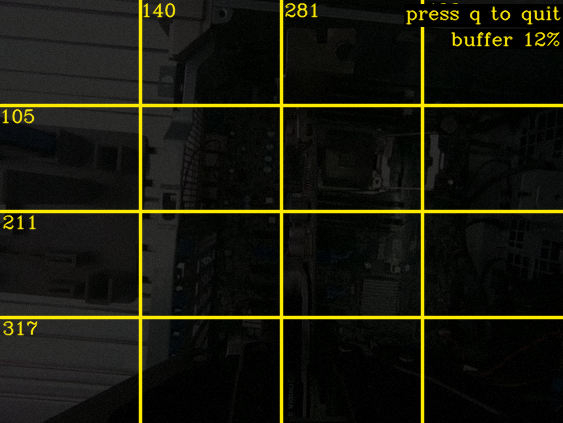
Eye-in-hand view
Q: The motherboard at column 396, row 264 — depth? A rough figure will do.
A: In camera coordinates, the motherboard at column 396, row 264 has a depth of 41 cm.
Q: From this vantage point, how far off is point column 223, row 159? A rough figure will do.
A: In camera coordinates, point column 223, row 159 has a depth of 40 cm.
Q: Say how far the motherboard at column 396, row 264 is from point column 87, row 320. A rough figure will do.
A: The estimated distance from point column 87, row 320 to the motherboard at column 396, row 264 is 39 cm.
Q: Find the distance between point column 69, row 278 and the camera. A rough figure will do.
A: The distance from the camera to point column 69, row 278 is 42 cm.
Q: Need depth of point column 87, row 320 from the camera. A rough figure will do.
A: From where the picture was taken, point column 87, row 320 is about 43 cm away.
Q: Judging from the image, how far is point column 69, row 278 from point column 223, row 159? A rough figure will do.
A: A straight line from point column 69, row 278 to point column 223, row 159 would be 24 cm long.
